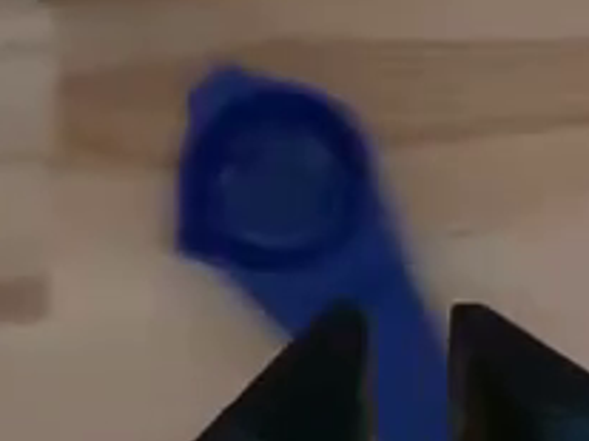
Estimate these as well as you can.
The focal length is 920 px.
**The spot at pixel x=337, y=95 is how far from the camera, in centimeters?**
26.5 centimeters

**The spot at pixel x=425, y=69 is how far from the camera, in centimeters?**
26.3 centimeters

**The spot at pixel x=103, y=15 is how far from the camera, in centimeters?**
27.3 centimeters

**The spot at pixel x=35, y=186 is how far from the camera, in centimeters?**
27.4 centimeters

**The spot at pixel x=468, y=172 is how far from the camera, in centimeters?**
26.0 centimeters

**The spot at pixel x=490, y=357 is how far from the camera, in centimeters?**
9.0 centimeters

